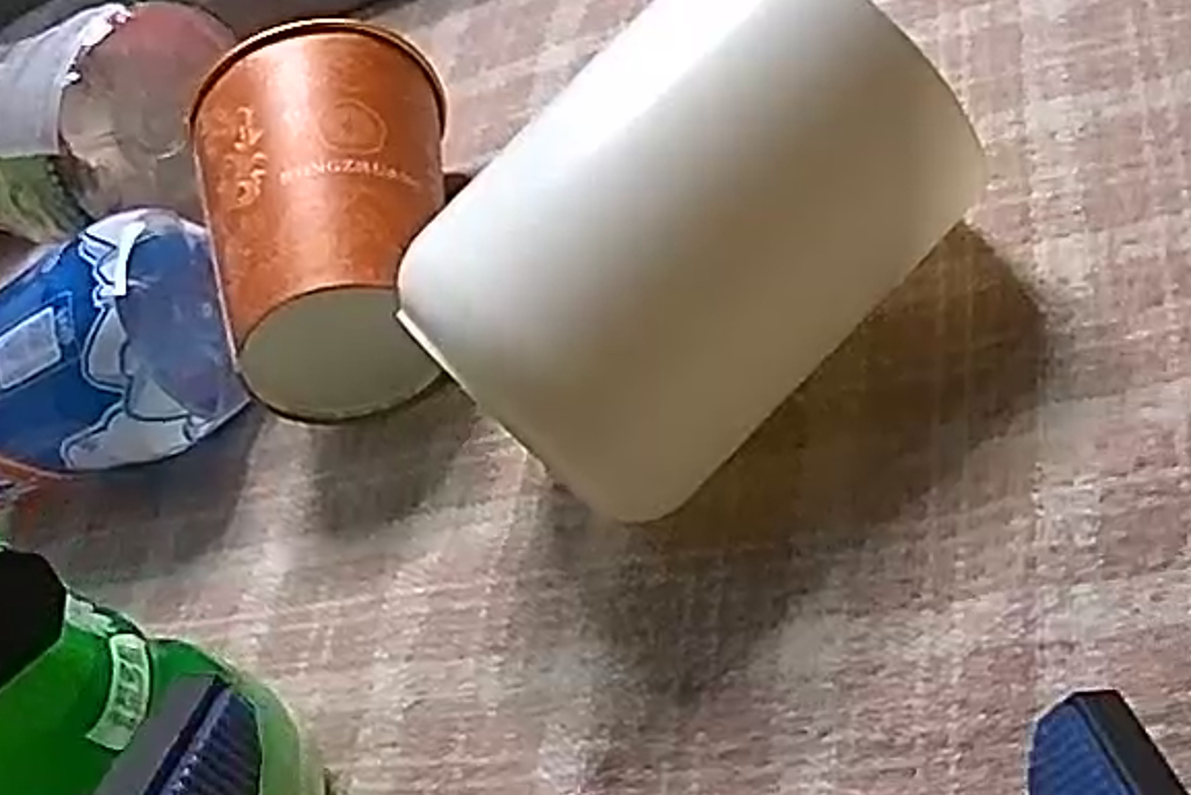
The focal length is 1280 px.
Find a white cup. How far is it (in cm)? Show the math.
Pixel: (756, 162)
Opposite edges: (497, 423), (890, 21)
Size in the image = √((890 - 497)² + (423 - 21)²) = 562 px
Physical size ≈ 9.4 cm
Distance = focal length × physical size / size in the image = 1280 × 9.4 / 562 = 21.4 cm
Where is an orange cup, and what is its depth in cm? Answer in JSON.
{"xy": [320, 114], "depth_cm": 29.5}
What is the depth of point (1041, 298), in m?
0.236
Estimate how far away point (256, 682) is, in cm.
25.6
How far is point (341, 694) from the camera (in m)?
0.264
